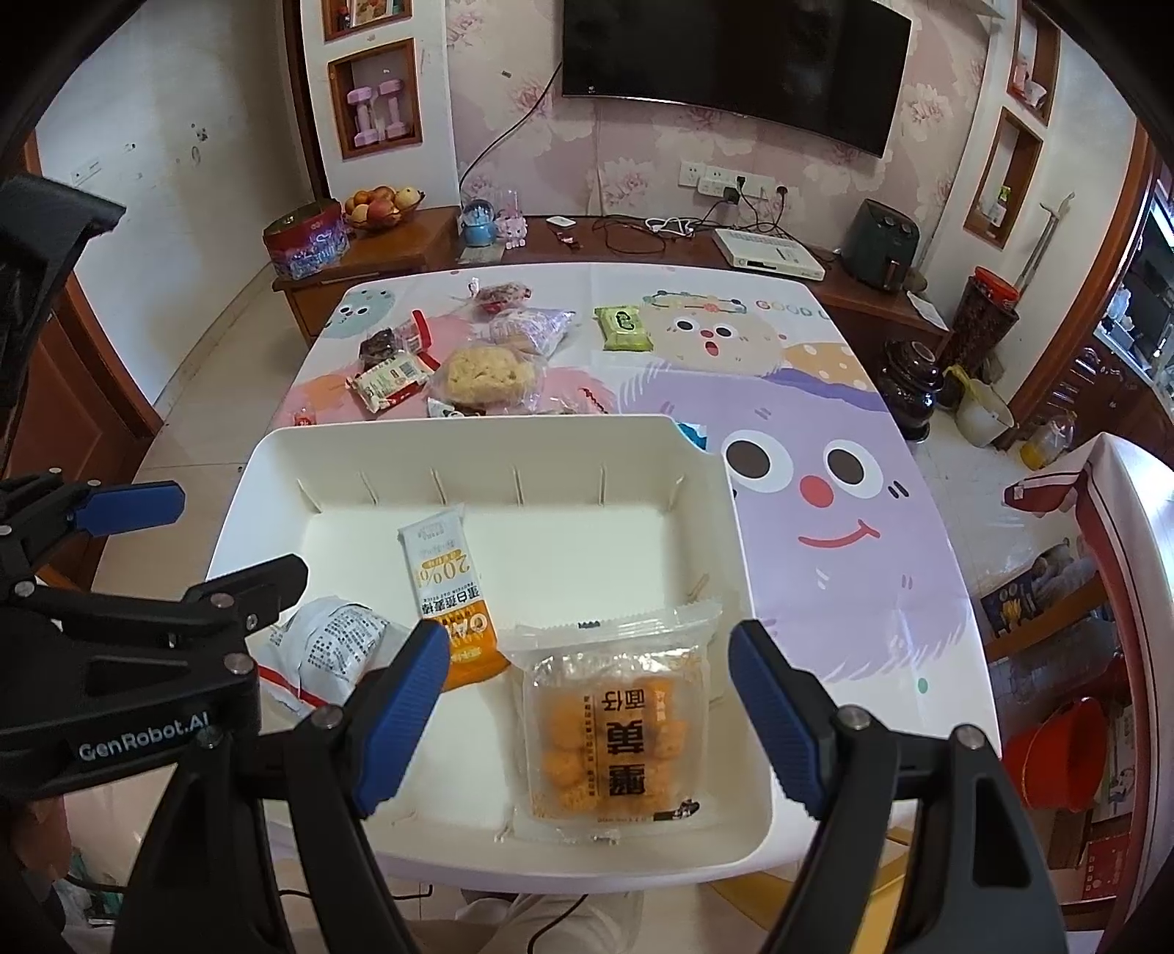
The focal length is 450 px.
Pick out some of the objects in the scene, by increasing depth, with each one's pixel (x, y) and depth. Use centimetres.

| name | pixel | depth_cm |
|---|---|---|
| orange snack bag | [611, 745] | 18.1 |
| white snack package | [315, 659] | 20.0 |
| orange snack bag | [446, 583] | 27.6 |
| white plastic bin | [568, 519] | 32.4 |
| yellow packaged bread | [478, 376] | 37.4 |
| white snack package | [537, 332] | 39.8 |
| green snack packet | [622, 328] | 43.2 |
| fruit bowl | [370, 225] | 100.5 |
| black air fryer | [880, 246] | 107.9 |

